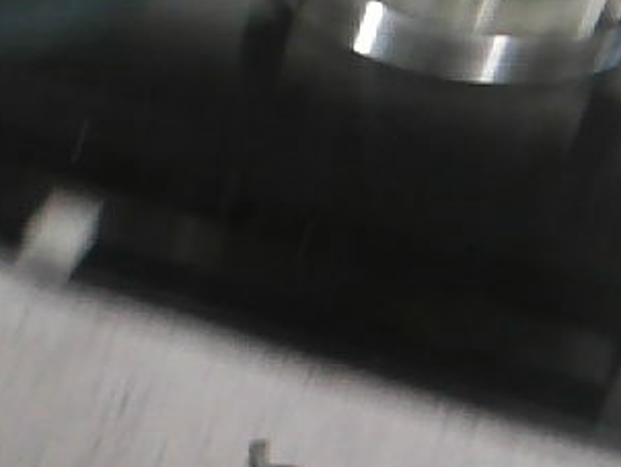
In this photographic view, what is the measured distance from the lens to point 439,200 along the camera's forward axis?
0.33m

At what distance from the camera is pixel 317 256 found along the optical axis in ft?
1.00

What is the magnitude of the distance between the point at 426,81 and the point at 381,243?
0.09 metres

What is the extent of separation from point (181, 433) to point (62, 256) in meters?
0.07

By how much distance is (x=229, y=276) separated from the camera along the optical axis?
29.6cm

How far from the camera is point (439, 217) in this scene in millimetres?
325

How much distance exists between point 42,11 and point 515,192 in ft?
0.62

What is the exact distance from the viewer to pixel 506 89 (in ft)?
1.24

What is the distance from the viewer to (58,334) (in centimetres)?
27.9

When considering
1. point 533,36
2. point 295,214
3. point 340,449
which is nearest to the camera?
point 340,449

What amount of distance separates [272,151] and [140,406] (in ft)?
0.36

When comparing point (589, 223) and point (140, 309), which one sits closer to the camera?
point (140, 309)

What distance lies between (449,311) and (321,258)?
0.133ft

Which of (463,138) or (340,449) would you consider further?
(463,138)

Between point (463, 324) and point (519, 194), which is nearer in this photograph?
point (463, 324)

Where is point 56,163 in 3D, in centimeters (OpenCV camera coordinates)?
(-8.2, -2.3, 32.2)

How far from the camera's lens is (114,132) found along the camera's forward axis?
33.7cm

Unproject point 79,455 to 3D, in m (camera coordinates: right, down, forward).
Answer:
(-0.059, 0.057, 0.252)

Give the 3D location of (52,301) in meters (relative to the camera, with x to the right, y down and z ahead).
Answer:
(-0.074, 0.019, 0.286)

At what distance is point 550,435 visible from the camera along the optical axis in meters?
0.27

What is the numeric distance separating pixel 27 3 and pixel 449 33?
160 millimetres

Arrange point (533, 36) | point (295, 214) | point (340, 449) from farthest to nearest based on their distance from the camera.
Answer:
point (533, 36)
point (295, 214)
point (340, 449)

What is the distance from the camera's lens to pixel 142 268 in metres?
0.29
